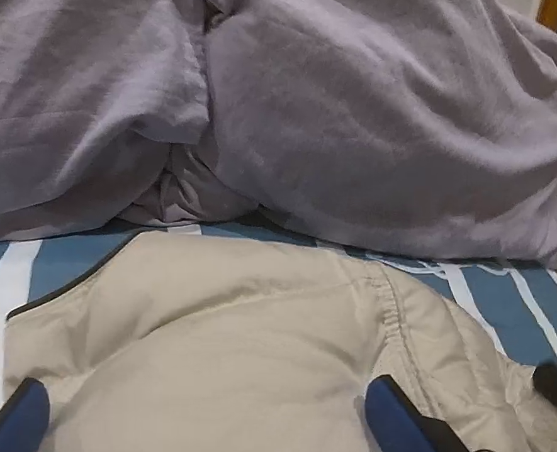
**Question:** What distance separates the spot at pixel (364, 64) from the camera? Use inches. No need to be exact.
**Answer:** Somewhere near 10 in.

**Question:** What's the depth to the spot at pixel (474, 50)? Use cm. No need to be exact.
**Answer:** About 29 cm.

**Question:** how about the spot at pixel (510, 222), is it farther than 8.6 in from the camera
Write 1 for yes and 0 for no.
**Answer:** 1

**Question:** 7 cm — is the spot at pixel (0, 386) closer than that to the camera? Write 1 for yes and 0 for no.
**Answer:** 0

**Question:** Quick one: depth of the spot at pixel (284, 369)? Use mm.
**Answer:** 112 mm.

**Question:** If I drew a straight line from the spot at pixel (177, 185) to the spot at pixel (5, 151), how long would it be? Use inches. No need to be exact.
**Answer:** My estimate is 6 in.

